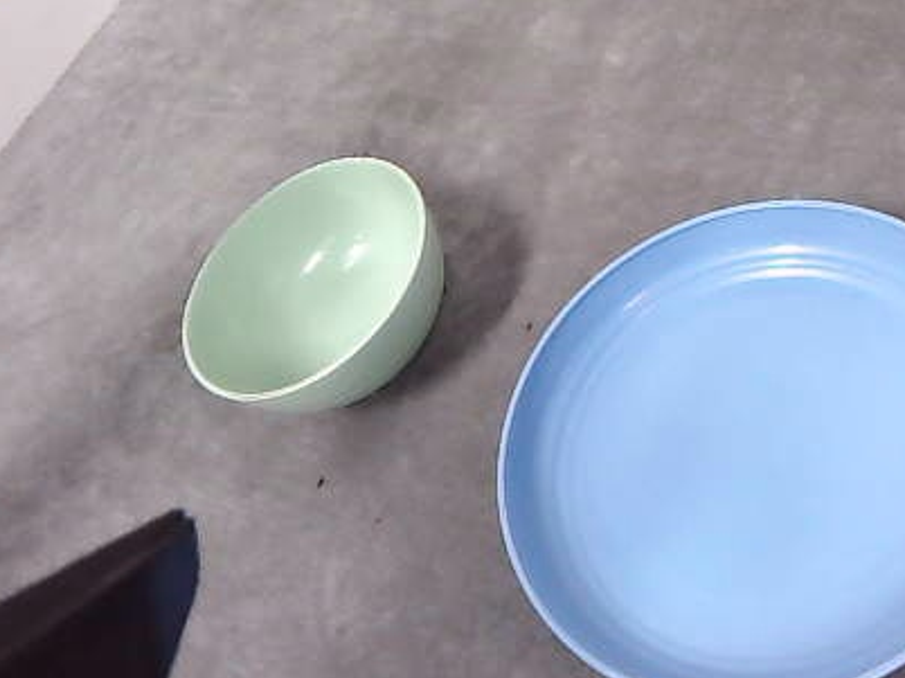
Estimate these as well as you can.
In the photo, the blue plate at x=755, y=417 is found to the right of the gripper.
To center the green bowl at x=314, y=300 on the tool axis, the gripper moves 13.8 centimeters to the left and 12.8 centimeters down.
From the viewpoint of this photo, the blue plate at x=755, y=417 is 39.0 centimeters away.
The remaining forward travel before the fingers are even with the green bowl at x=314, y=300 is 40.5 centimeters.
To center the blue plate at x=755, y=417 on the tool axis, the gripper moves 7.1 centimeters to the right and 11.2 centimeters down.
